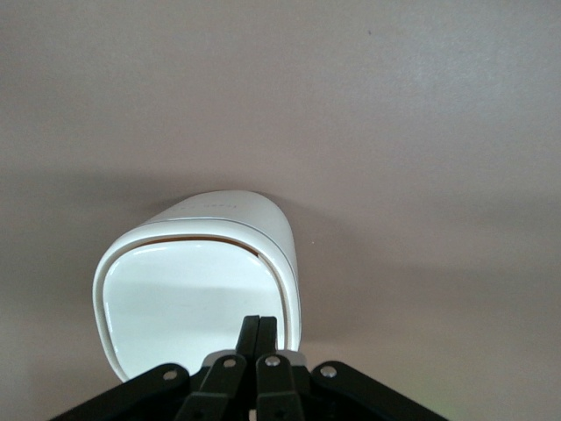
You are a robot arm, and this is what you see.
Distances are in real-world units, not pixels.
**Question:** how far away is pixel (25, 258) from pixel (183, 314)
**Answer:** Approximately 252 mm

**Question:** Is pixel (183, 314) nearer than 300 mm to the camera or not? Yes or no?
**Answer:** Yes

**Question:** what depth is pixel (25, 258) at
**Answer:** Approximately 343 mm

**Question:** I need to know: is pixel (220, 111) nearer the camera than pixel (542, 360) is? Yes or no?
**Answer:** Yes

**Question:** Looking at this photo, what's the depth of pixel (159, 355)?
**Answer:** Approximately 206 mm

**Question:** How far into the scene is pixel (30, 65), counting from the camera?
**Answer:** Approximately 295 mm

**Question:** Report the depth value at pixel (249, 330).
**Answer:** Approximately 136 mm

